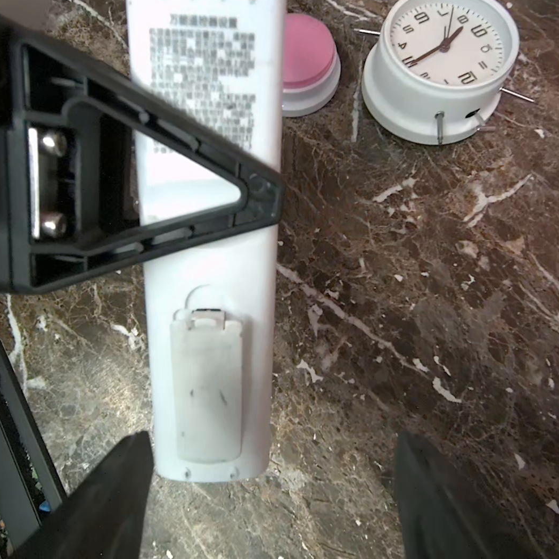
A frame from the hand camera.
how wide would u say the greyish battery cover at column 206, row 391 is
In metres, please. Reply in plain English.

The true width of the greyish battery cover at column 206, row 391 is 0.025 metres.

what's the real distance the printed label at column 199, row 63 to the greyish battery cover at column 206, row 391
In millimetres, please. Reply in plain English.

The real-world distance between the printed label at column 199, row 63 and the greyish battery cover at column 206, row 391 is approximately 104 millimetres.

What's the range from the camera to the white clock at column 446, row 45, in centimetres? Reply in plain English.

The camera is separated from the white clock at column 446, row 45 by 27.9 centimetres.

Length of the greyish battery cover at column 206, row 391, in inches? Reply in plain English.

Measured along its longest side, the greyish battery cover at column 206, row 391 is about 2.3 inches.

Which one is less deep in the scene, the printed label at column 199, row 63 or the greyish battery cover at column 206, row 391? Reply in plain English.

When the printed label at column 199, row 63 and the greyish battery cover at column 206, row 391 are compared by distance to the camera, the closer is the printed label.

